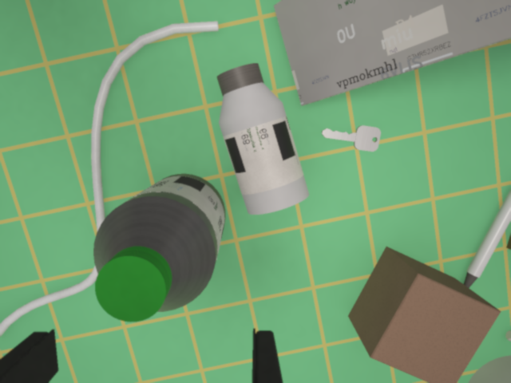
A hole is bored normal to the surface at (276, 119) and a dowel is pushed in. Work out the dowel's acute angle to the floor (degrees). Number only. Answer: 50
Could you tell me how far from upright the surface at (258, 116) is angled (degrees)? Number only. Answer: 81
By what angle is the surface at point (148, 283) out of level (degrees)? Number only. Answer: 0
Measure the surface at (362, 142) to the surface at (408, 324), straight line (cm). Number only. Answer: 13.3
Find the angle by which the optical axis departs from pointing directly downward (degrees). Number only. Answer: 10
